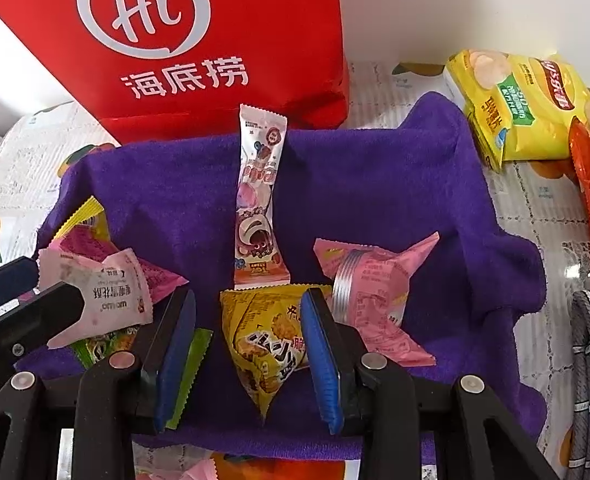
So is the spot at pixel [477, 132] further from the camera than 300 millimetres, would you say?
No
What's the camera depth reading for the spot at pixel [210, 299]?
220 millimetres
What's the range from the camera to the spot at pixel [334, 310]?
164 millimetres
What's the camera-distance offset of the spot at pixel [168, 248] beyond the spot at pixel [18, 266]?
111 millimetres
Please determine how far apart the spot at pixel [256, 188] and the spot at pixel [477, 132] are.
187 millimetres
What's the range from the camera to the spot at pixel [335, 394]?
77 millimetres
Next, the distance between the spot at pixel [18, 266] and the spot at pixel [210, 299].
125 millimetres
